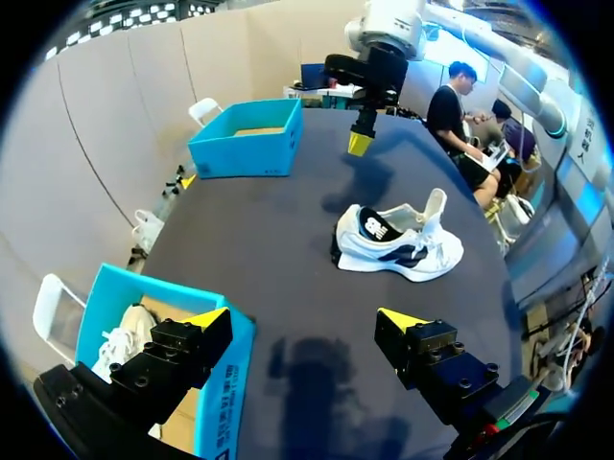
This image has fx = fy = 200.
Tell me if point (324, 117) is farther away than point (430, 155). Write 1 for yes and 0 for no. 1
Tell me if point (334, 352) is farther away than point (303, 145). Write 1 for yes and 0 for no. 0
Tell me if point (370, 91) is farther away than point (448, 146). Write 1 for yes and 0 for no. 0
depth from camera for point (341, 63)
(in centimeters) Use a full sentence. Measured from the camera, point (341, 63) is 19.6 cm away.
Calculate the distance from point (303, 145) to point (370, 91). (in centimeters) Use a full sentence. Between point (303, 145) and point (370, 91), the distance is 49.2 cm.
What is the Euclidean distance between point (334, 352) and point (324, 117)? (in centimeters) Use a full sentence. Point (324, 117) lies at a distance from point (334, 352) of about 96.1 cm.
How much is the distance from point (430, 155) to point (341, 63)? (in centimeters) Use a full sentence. Between point (430, 155) and point (341, 63), the distance is 66.0 cm.
